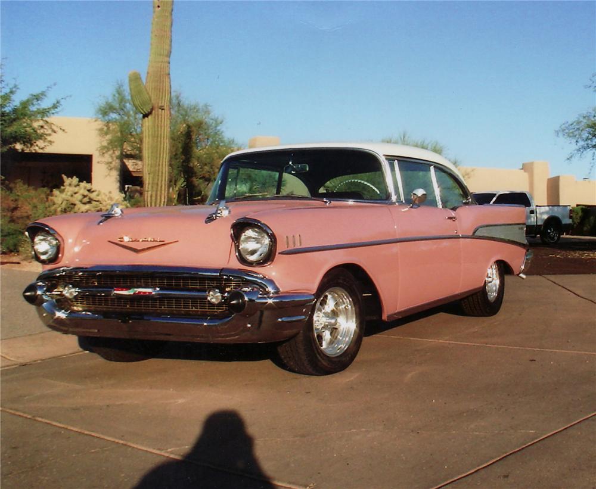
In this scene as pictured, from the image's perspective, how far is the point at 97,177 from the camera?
26.5 meters

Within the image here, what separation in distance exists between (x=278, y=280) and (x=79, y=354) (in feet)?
9.19

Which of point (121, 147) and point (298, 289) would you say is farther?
point (121, 147)

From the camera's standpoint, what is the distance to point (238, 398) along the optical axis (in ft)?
14.6

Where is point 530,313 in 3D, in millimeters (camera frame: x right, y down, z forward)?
(2502, 743, 7477)

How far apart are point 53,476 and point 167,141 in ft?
21.9

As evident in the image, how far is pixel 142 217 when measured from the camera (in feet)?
15.3

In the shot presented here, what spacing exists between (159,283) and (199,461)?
1.26m

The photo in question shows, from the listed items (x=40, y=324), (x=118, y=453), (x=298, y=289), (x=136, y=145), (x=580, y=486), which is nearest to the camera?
(x=580, y=486)

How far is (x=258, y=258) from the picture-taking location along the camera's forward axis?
13.7 feet

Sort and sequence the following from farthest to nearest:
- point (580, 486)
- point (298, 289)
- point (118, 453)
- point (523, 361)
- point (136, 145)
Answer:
point (136, 145) > point (523, 361) > point (298, 289) > point (118, 453) > point (580, 486)

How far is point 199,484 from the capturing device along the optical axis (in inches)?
124

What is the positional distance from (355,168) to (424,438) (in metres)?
2.72

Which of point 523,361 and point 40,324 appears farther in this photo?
point 40,324

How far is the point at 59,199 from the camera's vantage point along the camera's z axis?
12.9 meters

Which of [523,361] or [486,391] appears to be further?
[523,361]

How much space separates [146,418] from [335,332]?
57.8 inches

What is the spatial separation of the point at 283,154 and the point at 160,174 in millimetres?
3807

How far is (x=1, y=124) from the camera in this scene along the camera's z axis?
19.0m

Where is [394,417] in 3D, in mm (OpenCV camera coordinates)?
(554, 989, 3980)

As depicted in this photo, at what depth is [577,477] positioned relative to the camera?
10.2 feet

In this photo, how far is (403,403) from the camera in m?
4.23

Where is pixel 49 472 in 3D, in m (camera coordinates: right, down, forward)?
(-1.21, 1.11, 3.38)
